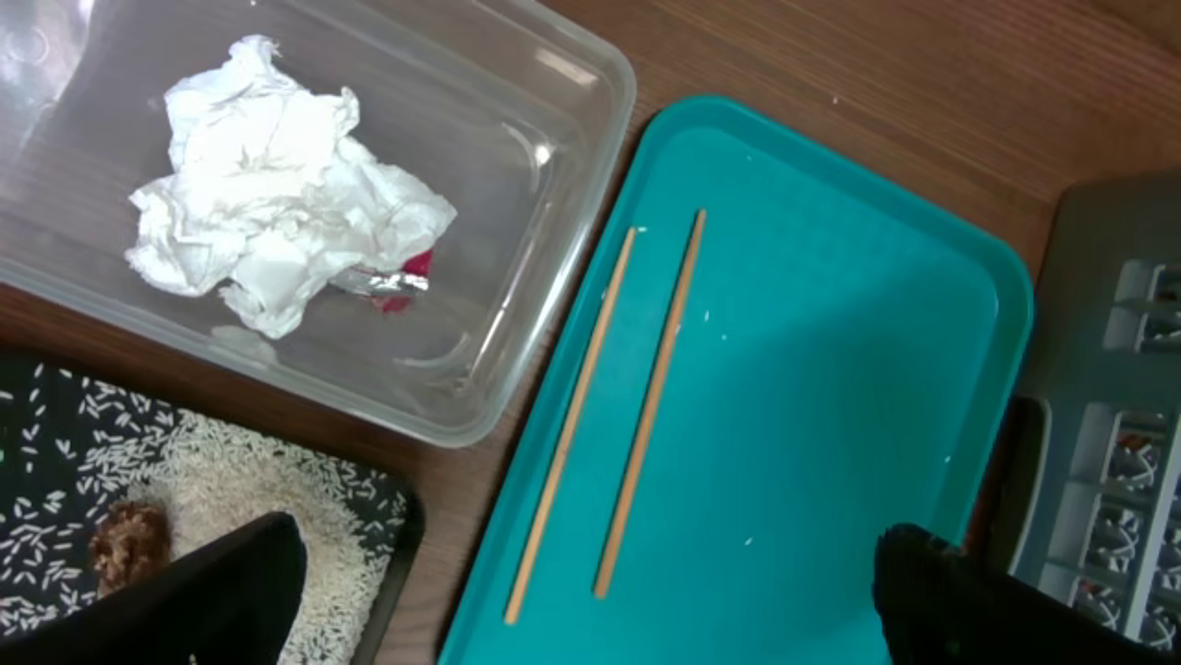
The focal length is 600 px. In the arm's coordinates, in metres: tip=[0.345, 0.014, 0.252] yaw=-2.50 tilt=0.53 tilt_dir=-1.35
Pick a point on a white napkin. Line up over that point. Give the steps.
White napkin: at (281, 209)
Where the gripper would land: (496, 417)
Error right in the picture ≈ -0.098 m
Error up in the picture ≈ 0.093 m
Picture right, in the arm's axes = (cos(yaw), sin(yaw)) = (cos(-2.50), sin(-2.50)) = (-0.801, -0.598)
Picture up, in the arm's axes = (-sin(yaw), cos(yaw)) = (0.598, -0.801)
Move = error right × picture right + error up × picture up = -0.098 × (-0.801, -0.598) + 0.093 × (0.598, -0.801) = (0.134, -0.016) m
Target = tip + move = (0.345, 0.014) + (0.134, -0.016) = (0.479, -0.002) m
Distance to move = √(0.134² + (-0.016)²) = 0.135 m
Lined up already (within 0.02 m)? 0.135 ≥ 0.02, so no
